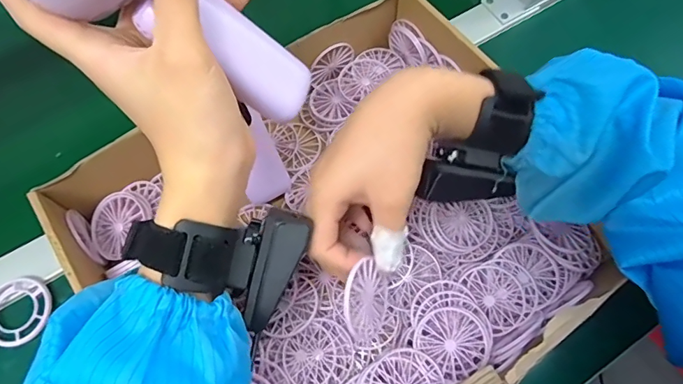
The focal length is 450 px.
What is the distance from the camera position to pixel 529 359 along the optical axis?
0.904 feet

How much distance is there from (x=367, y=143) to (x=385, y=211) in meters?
0.041

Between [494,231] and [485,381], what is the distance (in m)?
0.130

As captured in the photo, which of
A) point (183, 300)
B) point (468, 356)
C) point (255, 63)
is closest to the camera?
point (183, 300)

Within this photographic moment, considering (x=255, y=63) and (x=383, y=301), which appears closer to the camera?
(x=255, y=63)

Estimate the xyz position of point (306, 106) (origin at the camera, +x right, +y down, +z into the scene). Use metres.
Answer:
(-0.033, -0.083, 0.434)

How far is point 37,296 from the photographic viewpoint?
375 mm

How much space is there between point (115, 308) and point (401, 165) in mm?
165

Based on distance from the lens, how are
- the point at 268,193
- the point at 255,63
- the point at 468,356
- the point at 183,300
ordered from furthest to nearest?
the point at 268,193
the point at 468,356
the point at 255,63
the point at 183,300

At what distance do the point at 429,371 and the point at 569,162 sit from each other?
16.8cm

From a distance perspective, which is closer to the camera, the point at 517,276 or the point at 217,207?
the point at 217,207

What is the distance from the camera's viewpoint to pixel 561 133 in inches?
10.30

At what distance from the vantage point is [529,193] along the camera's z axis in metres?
0.289

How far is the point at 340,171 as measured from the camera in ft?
0.875

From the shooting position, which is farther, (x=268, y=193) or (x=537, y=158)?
(x=268, y=193)

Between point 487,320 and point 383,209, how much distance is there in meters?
0.131

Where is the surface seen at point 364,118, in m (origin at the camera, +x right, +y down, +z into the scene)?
(0.014, -0.043, 0.261)

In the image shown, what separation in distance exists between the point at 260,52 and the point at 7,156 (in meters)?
1.198

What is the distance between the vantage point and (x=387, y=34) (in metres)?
0.442

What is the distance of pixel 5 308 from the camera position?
0.375m

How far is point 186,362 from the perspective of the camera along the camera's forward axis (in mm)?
212

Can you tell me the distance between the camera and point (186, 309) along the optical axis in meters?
0.222

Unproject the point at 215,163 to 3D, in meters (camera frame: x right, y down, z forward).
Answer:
(-0.063, -0.015, 0.227)
